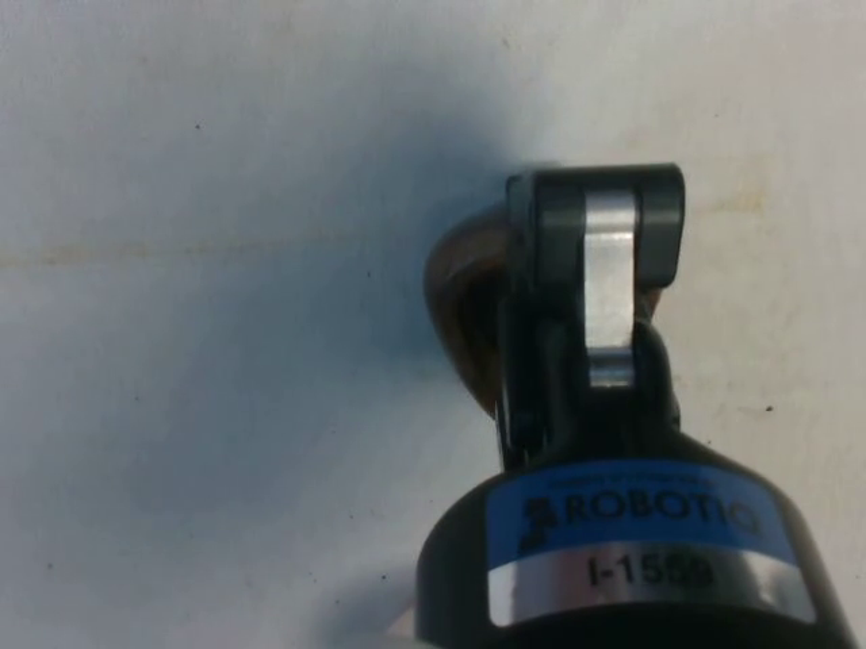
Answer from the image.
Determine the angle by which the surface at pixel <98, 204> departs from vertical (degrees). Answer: 90
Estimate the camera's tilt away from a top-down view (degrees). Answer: 39
